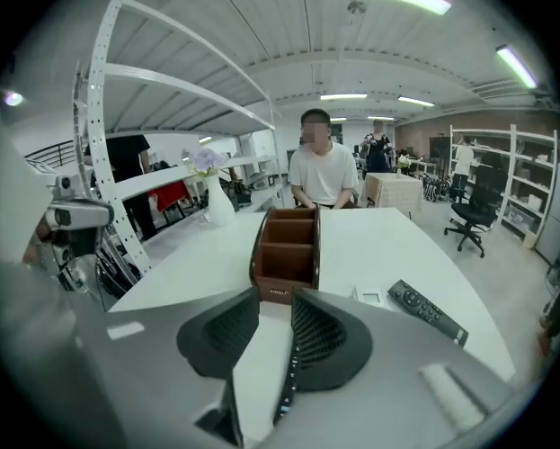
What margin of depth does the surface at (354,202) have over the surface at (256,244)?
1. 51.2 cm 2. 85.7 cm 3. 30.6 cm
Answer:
2
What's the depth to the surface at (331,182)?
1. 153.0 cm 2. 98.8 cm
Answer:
2
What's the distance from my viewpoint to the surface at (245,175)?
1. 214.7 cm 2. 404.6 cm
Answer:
1
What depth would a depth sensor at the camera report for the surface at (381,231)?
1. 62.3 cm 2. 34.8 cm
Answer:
2
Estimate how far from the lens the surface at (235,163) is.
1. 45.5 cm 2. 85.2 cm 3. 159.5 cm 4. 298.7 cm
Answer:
2
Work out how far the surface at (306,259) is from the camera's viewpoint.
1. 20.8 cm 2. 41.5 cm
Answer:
1
